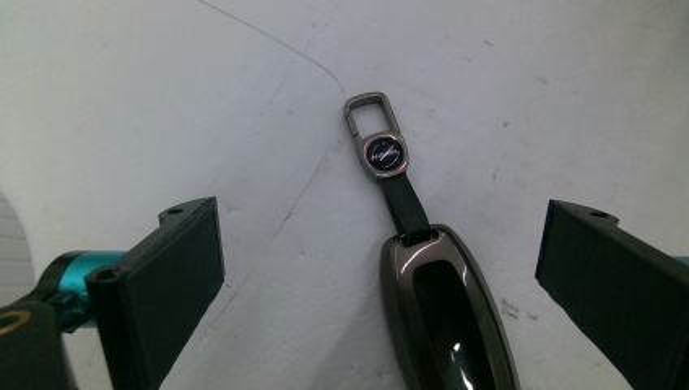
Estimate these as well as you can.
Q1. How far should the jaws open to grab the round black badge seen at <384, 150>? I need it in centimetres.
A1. Approximately 1.6 cm.

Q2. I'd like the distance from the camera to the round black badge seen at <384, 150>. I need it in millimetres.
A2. Approximately 151 mm.

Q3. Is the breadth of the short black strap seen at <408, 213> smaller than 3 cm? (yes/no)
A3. Yes.

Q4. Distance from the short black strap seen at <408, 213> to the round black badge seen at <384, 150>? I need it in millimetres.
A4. Approximately 30 mm.

